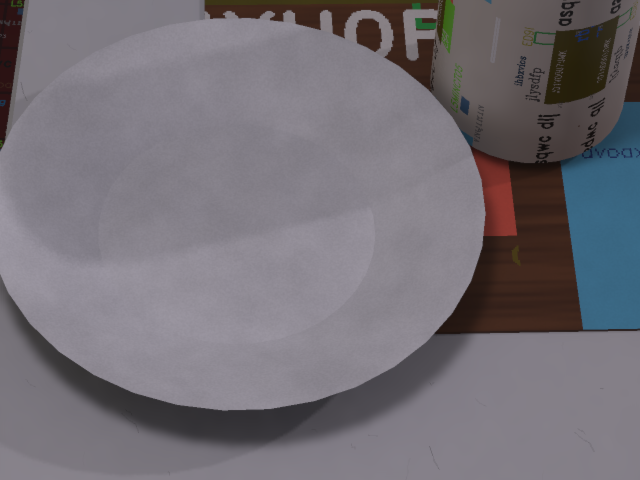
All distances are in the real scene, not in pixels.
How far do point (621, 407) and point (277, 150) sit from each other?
16.0 cm

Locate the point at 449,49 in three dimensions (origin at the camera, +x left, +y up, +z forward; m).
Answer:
(-0.046, 0.068, 0.850)

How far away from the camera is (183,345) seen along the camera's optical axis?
0.815m

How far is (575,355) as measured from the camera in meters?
0.827

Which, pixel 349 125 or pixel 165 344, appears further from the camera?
pixel 349 125

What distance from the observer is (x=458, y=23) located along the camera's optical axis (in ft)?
2.740

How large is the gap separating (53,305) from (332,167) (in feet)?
0.398

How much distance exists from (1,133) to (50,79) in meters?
1.212

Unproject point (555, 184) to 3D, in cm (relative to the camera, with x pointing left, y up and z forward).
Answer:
(-8.6, 2.0, 87.2)

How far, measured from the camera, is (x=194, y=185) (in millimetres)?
860

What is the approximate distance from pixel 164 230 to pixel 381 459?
119 mm

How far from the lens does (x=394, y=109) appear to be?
870mm

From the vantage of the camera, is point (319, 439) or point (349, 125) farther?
point (349, 125)

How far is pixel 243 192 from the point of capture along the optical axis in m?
0.859

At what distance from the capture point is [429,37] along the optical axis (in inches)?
35.96

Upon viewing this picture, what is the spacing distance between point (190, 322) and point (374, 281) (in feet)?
0.218

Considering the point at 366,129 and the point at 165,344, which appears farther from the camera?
the point at 366,129

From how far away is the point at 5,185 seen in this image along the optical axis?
838 mm

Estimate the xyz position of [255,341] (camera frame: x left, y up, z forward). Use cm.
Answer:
(2.2, -3.5, 82.0)

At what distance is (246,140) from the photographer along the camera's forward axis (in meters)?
0.874

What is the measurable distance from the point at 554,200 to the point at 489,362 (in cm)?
7.6
